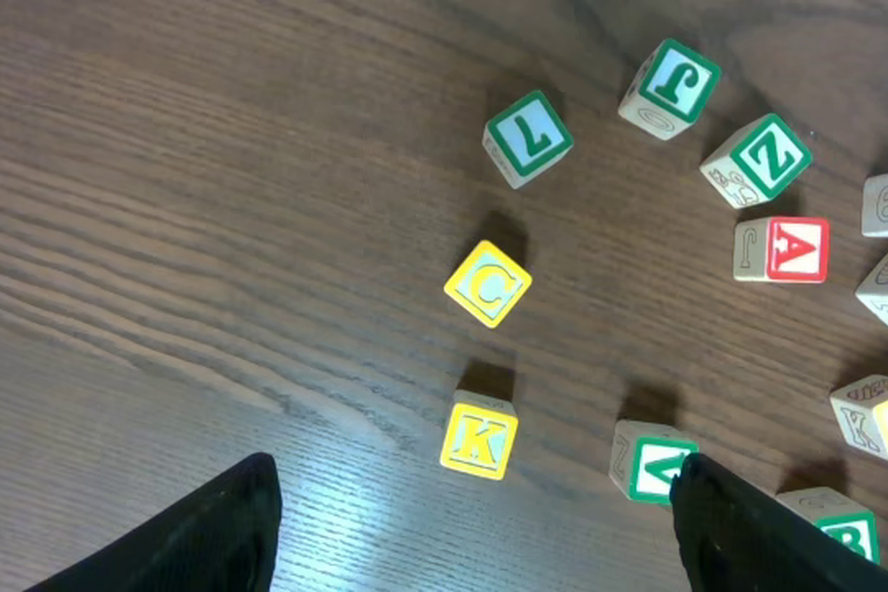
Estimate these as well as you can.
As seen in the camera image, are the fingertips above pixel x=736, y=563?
yep

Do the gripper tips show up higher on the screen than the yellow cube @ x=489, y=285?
nope

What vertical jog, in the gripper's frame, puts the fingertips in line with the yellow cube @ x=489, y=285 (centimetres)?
2.9 cm down

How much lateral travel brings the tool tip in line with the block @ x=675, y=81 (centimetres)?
9.2 cm right

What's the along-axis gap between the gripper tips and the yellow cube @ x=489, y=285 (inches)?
5.8 in

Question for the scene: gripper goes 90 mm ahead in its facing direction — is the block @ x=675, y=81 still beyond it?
yep

